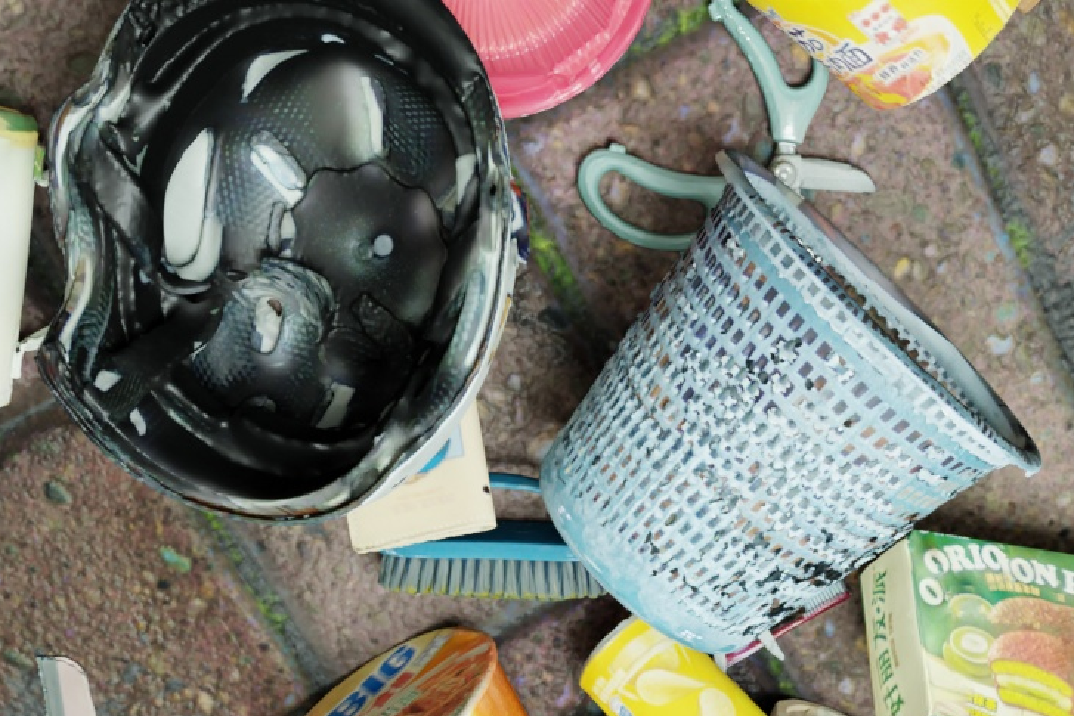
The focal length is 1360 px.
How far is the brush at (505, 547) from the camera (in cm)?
79.2
